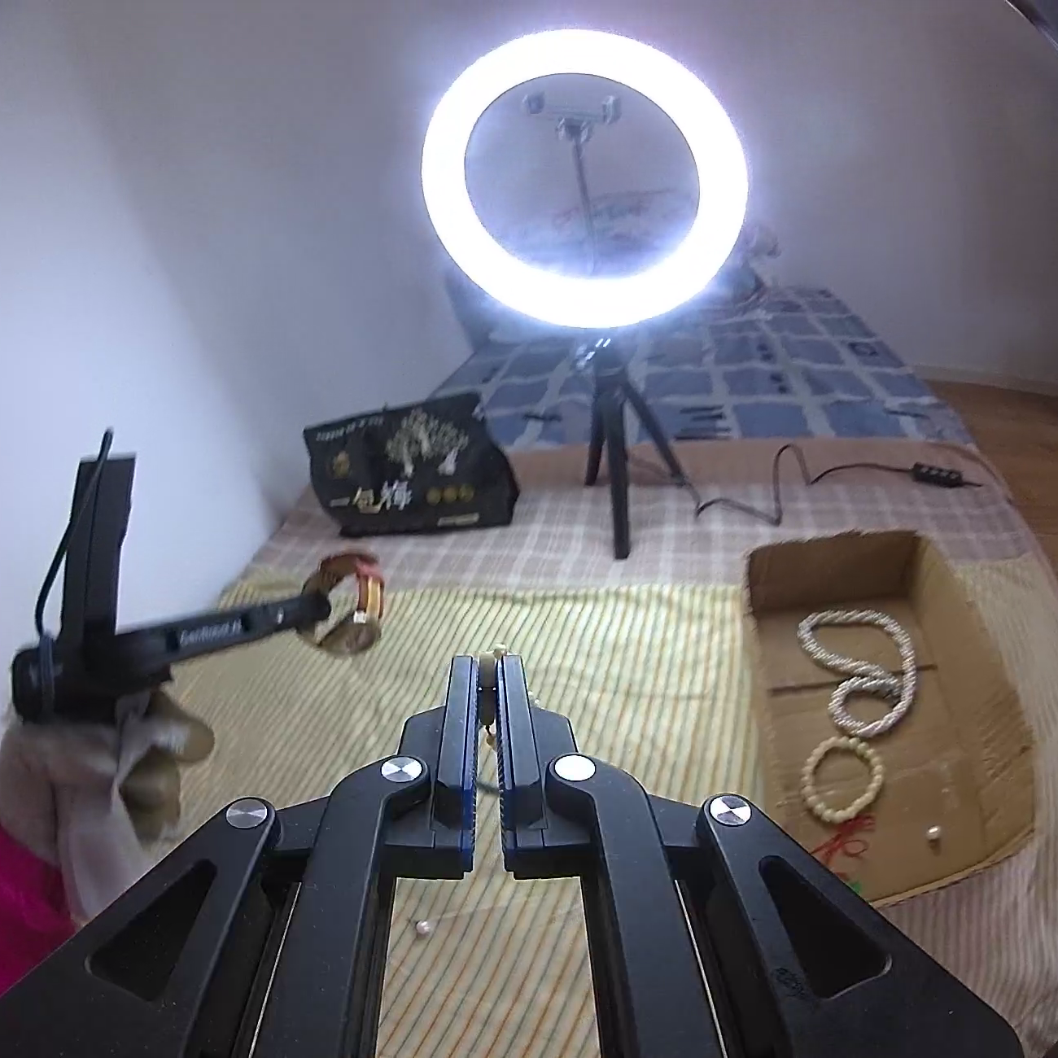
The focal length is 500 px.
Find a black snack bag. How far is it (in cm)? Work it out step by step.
Pixel: (416, 468)
Opposite edges: (400, 407), (423, 532)
Size in pixels = sqrt((423 - 400)**2 + (532 - 407)**2) = 127 px
True size ~ 14.6 cm
Distance from the camera = focal length * true size / size in pixels = 500 * 14.6 / 127 = 57.5 cm
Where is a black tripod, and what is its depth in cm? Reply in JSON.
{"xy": [615, 391], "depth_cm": 44.0}
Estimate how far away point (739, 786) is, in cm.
25.8
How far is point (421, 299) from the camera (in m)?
1.04
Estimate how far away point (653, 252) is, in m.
0.33
